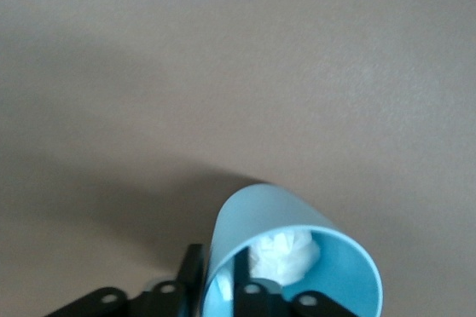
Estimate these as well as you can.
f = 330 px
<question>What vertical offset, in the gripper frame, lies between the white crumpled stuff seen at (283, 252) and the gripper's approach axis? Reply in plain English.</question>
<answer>The up/down offset of the white crumpled stuff seen at (283, 252) from the tool axis, in the gripper's frame, is 0.5 centimetres up.</answer>
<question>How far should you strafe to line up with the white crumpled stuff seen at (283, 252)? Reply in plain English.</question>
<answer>The sideways correction needed to align the end effector with the white crumpled stuff seen at (283, 252) is 3.5 centimetres right.</answer>
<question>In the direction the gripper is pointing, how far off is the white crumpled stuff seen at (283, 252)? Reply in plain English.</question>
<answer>The forward distance from the fingertips along the approach axis to the white crumpled stuff seen at (283, 252) is 1.8 centimetres.</answer>
